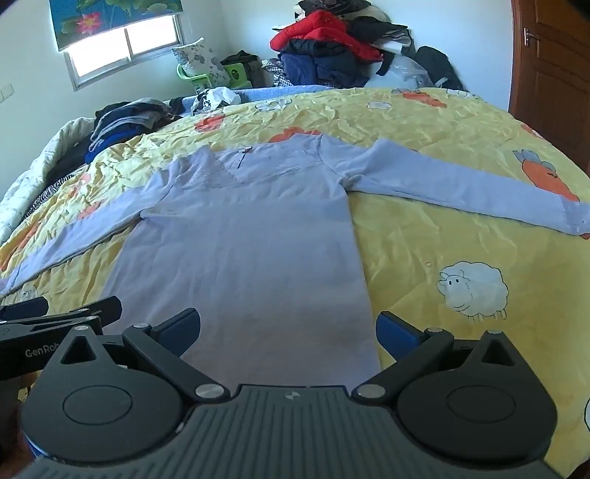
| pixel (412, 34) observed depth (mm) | 1399 |
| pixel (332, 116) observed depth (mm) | 546 |
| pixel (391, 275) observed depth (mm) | 230 |
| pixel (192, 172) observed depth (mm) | 431 |
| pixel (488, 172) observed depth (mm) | 319 |
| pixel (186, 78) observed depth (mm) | 1756 |
